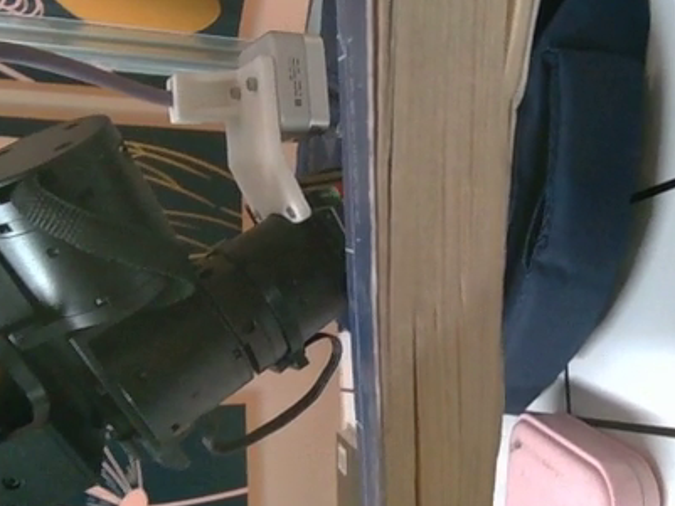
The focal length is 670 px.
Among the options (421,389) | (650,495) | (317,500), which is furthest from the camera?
(317,500)

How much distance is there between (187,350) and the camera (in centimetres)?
26.4

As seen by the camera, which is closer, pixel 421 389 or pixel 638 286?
pixel 421 389

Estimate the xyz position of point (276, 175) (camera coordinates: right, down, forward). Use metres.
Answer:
(-0.025, -0.032, 0.289)

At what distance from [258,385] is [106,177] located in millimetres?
613

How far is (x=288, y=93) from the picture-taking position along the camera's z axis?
286 mm

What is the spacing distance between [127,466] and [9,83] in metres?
0.470

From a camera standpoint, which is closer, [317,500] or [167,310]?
[167,310]

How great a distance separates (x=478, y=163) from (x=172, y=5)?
0.811m

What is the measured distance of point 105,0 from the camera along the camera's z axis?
787 millimetres

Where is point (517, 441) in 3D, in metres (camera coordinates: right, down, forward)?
(0.089, 0.093, 0.316)

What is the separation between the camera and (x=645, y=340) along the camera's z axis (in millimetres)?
268

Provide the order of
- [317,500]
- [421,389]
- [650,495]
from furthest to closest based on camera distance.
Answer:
[317,500] > [650,495] > [421,389]

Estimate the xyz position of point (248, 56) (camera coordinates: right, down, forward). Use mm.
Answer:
(-37, -83, 295)

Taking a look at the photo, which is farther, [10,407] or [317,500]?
[317,500]

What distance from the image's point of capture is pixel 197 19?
32.54 inches

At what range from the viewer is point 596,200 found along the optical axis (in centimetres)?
25.7

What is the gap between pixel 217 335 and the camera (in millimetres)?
270

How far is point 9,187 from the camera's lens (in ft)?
0.753

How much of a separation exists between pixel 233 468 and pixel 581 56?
0.687 metres

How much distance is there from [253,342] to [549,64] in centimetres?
16.2

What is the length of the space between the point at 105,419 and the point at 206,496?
1.910ft

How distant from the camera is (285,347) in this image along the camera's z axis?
0.286 meters
